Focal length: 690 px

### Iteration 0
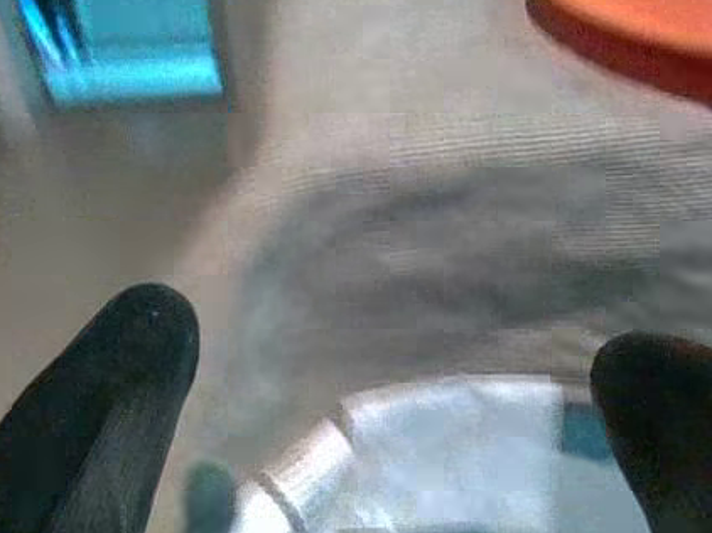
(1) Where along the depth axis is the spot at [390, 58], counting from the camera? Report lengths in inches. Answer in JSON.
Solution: {"answer_in": 9.0}
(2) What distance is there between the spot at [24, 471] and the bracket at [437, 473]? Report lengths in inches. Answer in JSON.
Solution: {"answer_in": 6.5}
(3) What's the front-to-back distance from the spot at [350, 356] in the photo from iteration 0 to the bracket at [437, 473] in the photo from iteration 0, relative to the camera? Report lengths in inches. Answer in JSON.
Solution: {"answer_in": 1.1}

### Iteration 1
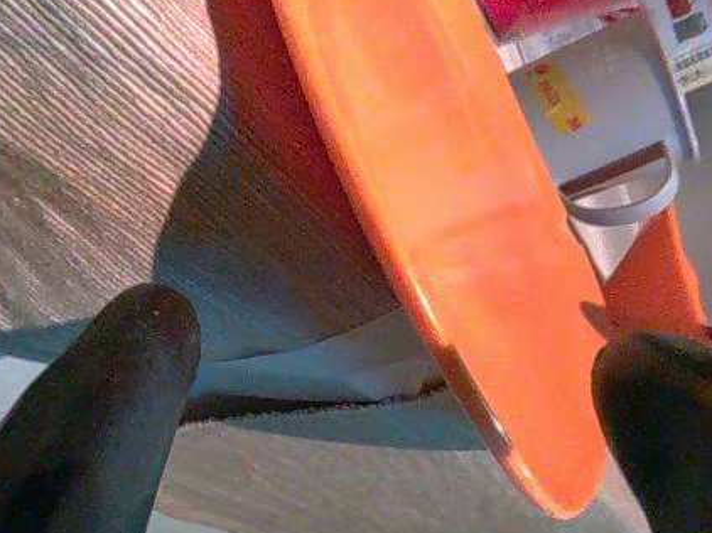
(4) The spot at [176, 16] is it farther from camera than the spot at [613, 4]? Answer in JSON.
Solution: {"answer": false}

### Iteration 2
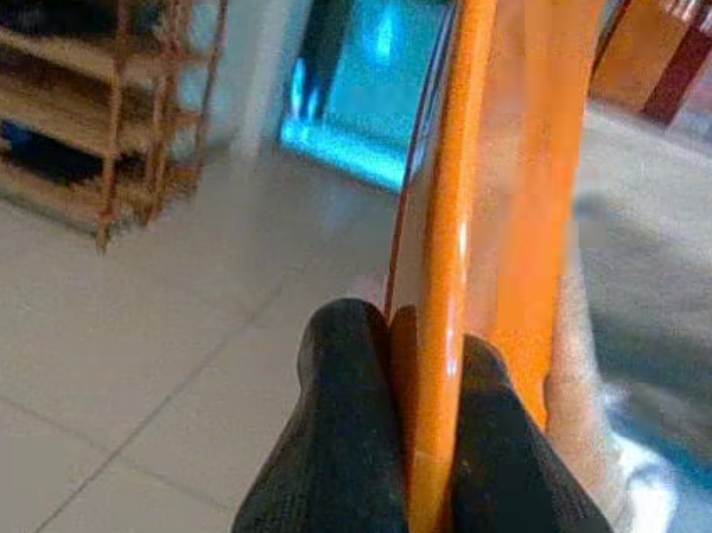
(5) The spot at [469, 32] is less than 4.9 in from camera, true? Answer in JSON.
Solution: {"answer": true}
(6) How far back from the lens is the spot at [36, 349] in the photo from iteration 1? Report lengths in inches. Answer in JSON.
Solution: {"answer_in": 6.5}
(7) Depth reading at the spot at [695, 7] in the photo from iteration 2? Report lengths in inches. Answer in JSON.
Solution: {"answer_in": 25.0}
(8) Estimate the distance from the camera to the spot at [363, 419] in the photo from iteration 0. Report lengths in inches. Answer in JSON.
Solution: {"answer_in": 7.6}
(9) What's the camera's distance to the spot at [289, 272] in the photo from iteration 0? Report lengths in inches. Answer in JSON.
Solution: {"answer_in": 6.6}
